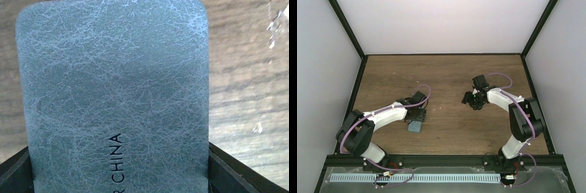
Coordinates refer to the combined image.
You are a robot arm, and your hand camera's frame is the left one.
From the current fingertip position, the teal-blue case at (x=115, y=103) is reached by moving 0.2 cm left, 3.3 cm up and 1.0 cm back.
